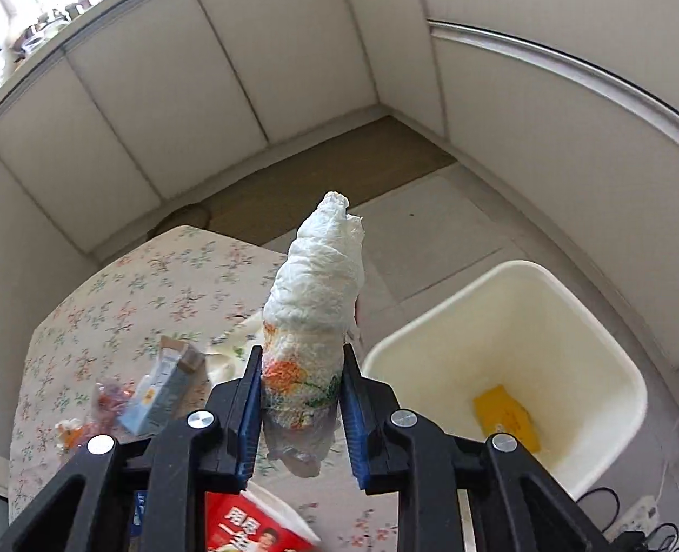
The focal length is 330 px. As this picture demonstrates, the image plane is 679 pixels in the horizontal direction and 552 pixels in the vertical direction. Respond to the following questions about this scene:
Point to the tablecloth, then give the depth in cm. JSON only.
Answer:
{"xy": [135, 296], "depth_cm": 43.7}

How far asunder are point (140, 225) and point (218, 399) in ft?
3.867

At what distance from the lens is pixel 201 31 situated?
0.674 metres

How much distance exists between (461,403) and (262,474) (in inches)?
13.06

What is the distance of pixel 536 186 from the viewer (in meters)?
0.540

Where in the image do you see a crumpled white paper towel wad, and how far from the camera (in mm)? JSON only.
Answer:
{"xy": [319, 274], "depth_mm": 104}

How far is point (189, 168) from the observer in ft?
3.120

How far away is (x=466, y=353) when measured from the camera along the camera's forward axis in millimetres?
371

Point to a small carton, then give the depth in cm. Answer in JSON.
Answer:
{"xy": [162, 388], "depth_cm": 29.1}

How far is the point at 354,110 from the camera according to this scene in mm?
1030

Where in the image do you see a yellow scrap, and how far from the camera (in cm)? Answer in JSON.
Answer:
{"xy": [505, 410], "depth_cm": 44.2}

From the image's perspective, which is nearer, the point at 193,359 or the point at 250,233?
the point at 193,359

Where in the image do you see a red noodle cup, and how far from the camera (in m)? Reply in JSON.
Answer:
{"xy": [254, 534], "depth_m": 0.187}

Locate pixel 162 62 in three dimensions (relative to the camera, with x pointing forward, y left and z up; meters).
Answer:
(0.689, 0.471, 0.600)

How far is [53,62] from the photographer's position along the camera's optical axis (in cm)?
51.8

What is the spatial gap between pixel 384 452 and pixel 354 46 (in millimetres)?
1097

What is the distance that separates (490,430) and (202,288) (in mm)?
469

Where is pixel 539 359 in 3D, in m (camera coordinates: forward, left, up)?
(0.358, -0.256, -0.103)

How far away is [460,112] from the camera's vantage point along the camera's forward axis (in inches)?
25.78

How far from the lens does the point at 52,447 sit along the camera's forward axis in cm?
29.9

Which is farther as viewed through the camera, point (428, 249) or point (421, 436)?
point (428, 249)

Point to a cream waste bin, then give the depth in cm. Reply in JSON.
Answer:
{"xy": [578, 351], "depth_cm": 27.7}

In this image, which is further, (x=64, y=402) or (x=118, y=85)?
(x=118, y=85)
